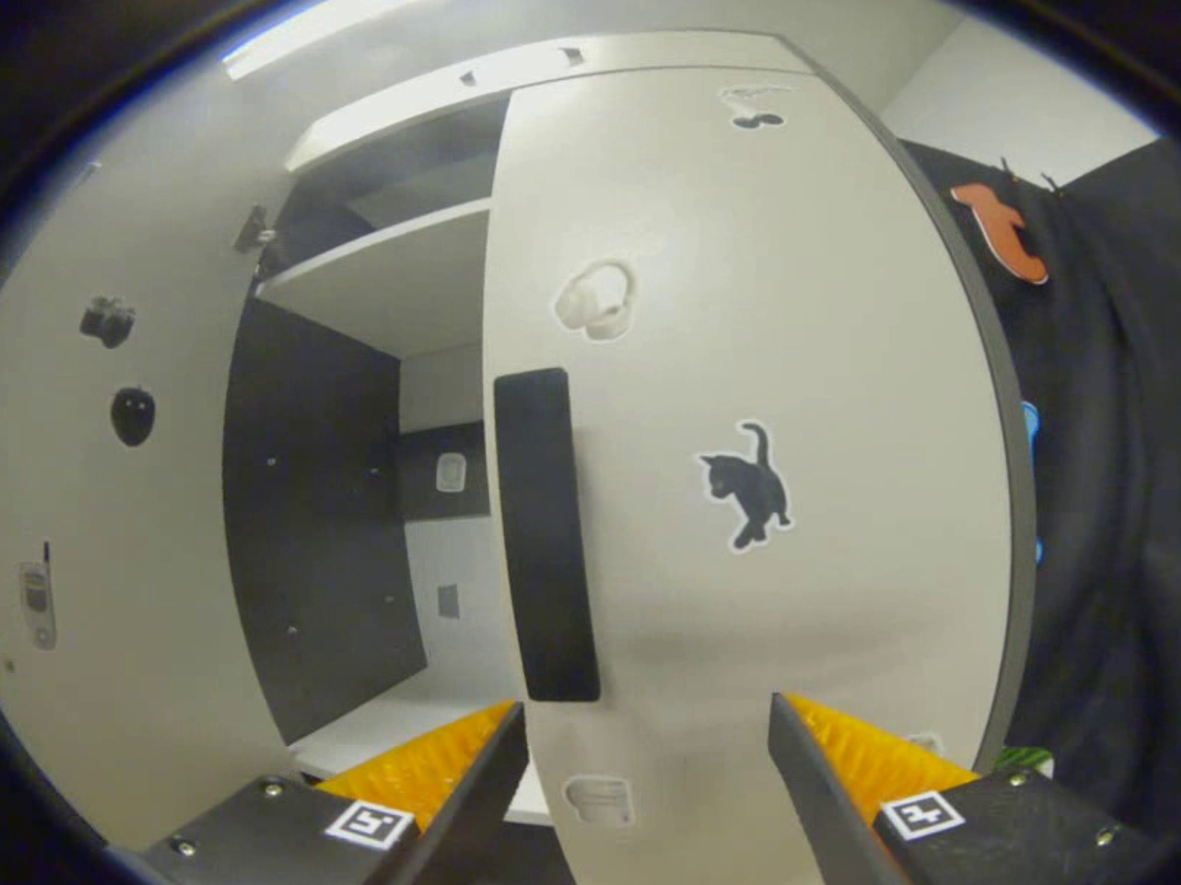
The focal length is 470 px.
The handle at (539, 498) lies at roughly 16.3 cm from the camera.
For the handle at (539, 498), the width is 2.8 cm.
